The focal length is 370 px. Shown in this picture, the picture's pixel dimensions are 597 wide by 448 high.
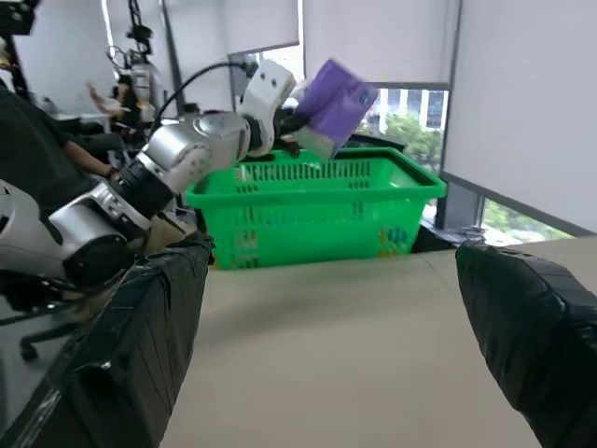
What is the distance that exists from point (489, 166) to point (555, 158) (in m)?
0.177

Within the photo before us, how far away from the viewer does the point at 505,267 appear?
0.260 feet

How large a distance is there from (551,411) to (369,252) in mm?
543

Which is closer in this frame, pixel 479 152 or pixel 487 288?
pixel 487 288

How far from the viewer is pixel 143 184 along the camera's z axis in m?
0.354

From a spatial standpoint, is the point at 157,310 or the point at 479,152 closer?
the point at 157,310

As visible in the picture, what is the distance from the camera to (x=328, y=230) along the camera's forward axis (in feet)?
1.857

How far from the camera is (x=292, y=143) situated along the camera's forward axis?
528 mm

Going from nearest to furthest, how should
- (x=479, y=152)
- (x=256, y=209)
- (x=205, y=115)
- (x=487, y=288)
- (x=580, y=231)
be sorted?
1. (x=487, y=288)
2. (x=205, y=115)
3. (x=256, y=209)
4. (x=580, y=231)
5. (x=479, y=152)

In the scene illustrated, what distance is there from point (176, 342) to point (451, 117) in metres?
1.193

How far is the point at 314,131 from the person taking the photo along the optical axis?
518 millimetres

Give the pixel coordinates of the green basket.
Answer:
(316, 202)

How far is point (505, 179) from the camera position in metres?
0.942

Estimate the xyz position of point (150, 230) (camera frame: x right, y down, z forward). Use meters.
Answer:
(-0.148, 0.007, 0.381)

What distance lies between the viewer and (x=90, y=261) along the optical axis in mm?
331

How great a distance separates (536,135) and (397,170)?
1.321ft

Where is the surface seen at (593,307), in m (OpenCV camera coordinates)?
(0.051, 0.014, 0.062)

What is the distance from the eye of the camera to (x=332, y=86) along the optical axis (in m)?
0.500
